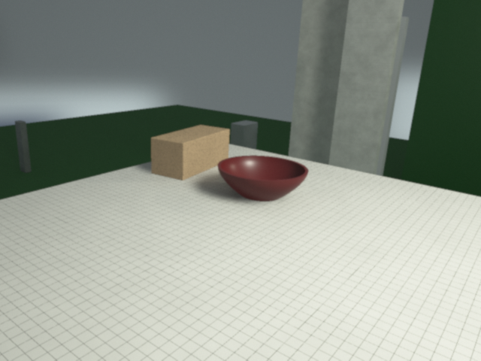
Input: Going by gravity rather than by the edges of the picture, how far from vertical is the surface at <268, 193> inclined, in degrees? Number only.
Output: 43
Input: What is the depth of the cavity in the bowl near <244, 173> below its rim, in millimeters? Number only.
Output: 38
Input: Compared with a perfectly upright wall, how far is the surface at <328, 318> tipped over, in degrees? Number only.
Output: 90
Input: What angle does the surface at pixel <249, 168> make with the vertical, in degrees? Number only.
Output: 38
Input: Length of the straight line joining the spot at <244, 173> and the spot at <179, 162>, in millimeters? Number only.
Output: 106
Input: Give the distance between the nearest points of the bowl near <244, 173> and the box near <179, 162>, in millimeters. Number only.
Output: 64
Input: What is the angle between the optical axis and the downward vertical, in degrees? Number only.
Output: 72
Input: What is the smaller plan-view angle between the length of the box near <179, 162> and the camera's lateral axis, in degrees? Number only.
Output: 62
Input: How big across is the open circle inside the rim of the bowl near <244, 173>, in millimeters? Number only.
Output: 124
